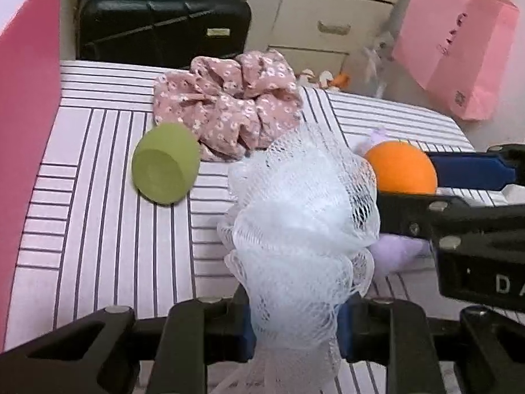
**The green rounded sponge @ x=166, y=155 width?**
Approximately 1.5 in.

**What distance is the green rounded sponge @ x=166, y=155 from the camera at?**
Approximately 8.9 in.

